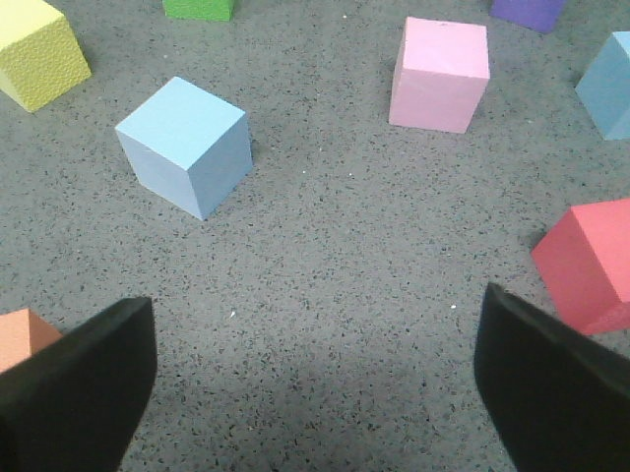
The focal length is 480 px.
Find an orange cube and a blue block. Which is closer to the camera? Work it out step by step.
Orange cube: at (26, 333), depth ≈ 23.5 cm
Blue block: at (607, 71), depth ≈ 38.5 cm
Compare the depths: 23.5 < 38.5
Answer: orange cube
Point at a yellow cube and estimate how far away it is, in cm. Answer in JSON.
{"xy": [33, 54], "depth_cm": 36.4}
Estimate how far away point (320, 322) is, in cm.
30.6
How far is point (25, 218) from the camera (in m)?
0.339
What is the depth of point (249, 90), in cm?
41.4
